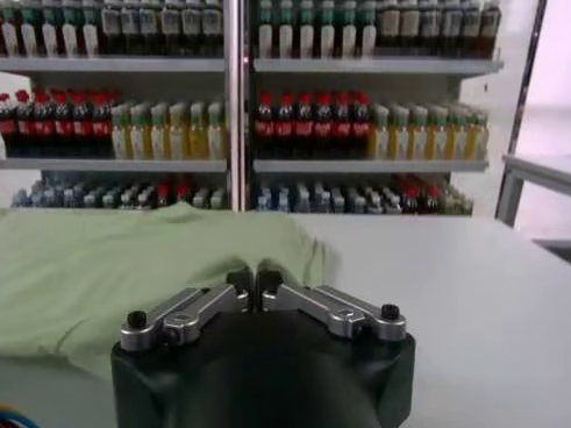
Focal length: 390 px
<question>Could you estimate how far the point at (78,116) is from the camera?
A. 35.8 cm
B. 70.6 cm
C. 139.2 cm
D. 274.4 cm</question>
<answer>C</answer>
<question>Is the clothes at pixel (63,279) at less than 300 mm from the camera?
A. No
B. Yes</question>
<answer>A</answer>
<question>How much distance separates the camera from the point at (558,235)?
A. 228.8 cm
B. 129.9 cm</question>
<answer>A</answer>
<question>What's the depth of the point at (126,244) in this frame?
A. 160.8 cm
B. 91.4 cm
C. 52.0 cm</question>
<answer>C</answer>
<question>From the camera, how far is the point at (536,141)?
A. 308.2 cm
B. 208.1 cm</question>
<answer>B</answer>
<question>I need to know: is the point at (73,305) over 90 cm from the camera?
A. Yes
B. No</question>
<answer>B</answer>
